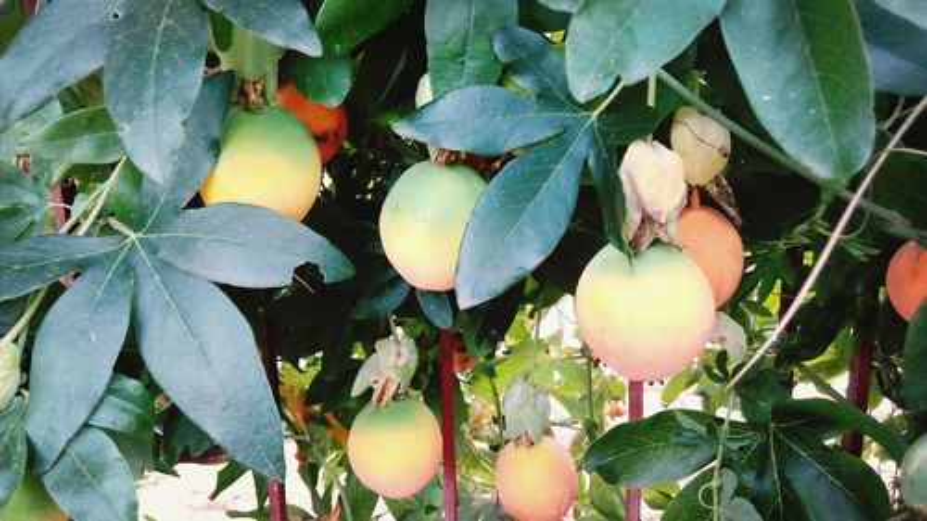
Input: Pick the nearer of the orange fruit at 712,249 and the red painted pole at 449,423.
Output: the orange fruit
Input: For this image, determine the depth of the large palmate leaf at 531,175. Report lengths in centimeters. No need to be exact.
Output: 59 cm
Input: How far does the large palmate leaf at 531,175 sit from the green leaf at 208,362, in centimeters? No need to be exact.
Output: 14 cm
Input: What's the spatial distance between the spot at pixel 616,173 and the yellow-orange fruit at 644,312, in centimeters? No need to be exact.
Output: 5 cm
